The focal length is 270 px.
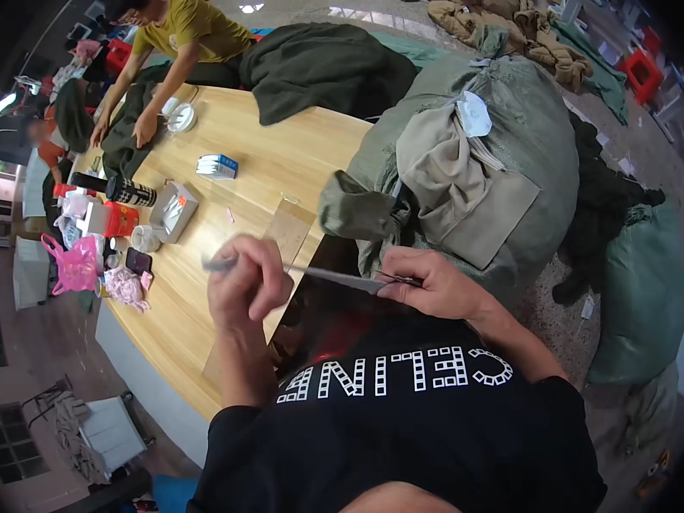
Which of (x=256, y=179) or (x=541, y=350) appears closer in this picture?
(x=541, y=350)

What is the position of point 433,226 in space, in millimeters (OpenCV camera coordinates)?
(142, -46, 395)

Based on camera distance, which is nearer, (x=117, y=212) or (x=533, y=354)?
(x=533, y=354)

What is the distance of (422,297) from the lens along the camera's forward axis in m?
0.25

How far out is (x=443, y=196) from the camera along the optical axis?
1.253ft

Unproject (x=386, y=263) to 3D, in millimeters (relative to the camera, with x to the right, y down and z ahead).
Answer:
(47, 7, 278)

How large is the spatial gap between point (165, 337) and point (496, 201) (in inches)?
37.60

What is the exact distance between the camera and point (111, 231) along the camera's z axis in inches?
25.78

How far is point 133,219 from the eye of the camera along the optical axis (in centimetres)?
73.5

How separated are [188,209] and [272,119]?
1.198 feet

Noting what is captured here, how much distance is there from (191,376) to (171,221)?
1.641ft

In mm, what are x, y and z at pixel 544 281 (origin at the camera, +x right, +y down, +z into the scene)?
(1045, 120, 1063)

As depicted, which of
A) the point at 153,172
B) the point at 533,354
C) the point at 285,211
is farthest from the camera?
the point at 153,172

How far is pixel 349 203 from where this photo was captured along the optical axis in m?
0.28

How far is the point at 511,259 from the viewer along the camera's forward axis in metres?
0.37

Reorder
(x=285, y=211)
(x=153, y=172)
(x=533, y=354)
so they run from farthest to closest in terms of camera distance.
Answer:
(x=153, y=172)
(x=285, y=211)
(x=533, y=354)

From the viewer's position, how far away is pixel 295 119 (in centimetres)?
63.5

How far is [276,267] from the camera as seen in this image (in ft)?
0.64

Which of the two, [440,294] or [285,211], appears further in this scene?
[285,211]

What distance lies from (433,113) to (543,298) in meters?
1.22

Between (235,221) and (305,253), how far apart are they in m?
0.22

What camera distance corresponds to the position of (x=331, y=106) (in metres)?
0.63

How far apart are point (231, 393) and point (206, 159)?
574 millimetres
